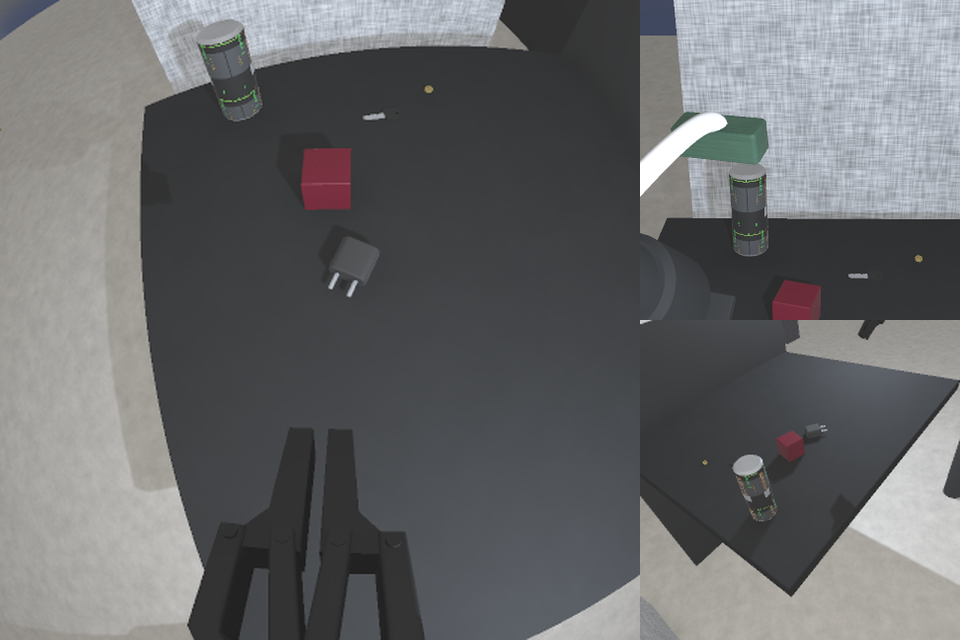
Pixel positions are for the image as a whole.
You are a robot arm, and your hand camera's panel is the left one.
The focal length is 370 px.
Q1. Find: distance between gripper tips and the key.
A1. About 16.8 in from the key.

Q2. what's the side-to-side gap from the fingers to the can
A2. 5.0 in left.

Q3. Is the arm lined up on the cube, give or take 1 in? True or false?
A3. False.

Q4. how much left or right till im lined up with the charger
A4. From here, 0.4 in right.

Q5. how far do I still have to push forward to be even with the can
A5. Still 13.5 in.

